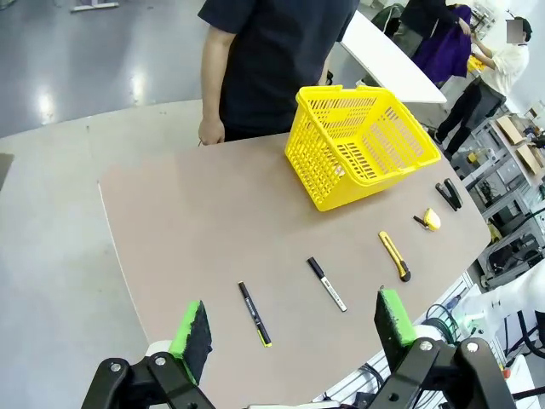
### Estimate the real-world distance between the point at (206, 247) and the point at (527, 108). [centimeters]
Estimated: 338 cm.

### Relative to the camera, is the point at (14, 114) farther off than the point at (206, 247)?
yes

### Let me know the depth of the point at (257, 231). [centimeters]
That's 64 cm.

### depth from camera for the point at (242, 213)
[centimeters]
The point at (242, 213) sits about 65 cm away.

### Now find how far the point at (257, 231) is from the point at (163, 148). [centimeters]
Estimated: 128 cm.

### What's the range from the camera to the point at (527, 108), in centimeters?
Approximately 224 cm.

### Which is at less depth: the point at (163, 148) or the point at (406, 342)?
The point at (406, 342) is closer to the camera.

